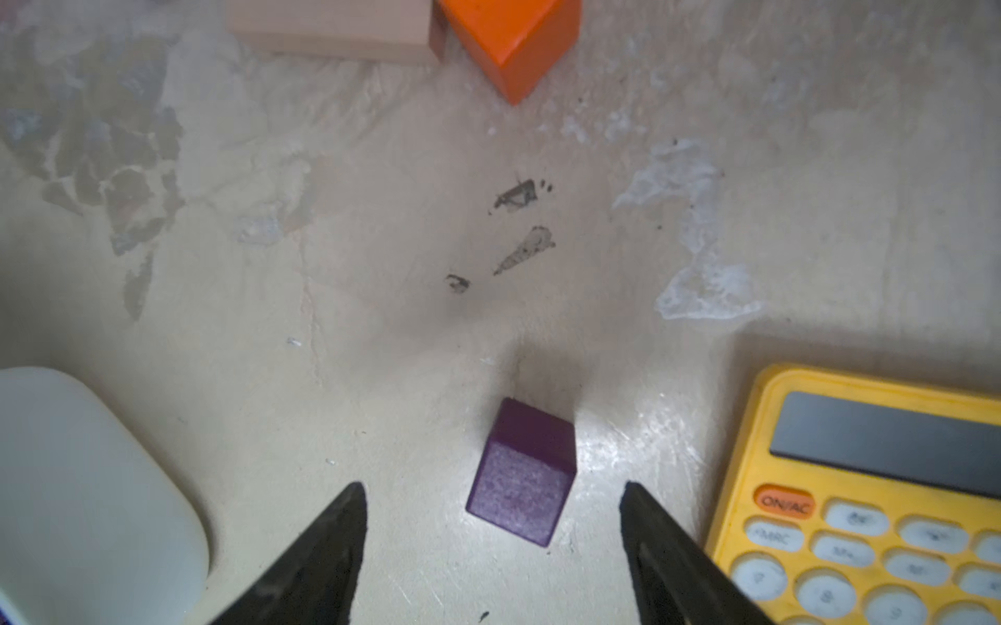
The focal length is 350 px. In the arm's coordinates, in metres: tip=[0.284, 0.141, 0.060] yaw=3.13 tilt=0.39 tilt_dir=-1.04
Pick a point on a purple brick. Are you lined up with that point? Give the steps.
Purple brick: pixel (522, 473)
Where the gripper would land: (508, 471)
Error right in the image ≈ 0.004 m
Error up in the image ≈ 0.000 m
Image right, in the arm's axes = (cos(yaw), sin(yaw)) = (cos(3.13), sin(3.13)) = (-1.000, 0.012)
Image up, in the arm's axes = (-sin(yaw), cos(yaw)) = (-0.012, -1.000)
Move = error right · image right + error up · image up = 0.004 · (-1.000, 0.012) + 0.000 · (-0.012, -1.000) = (-0.004, 0.000) m
Goal = tip + move = (0.284, 0.141) + (-0.004, 0.000) = (0.280, 0.141) m
Distance to move = √((-0.004)² + 0.000²) = 0.004 m
Lined up (within 0.02 m)? 0.004 < 0.02, so yes
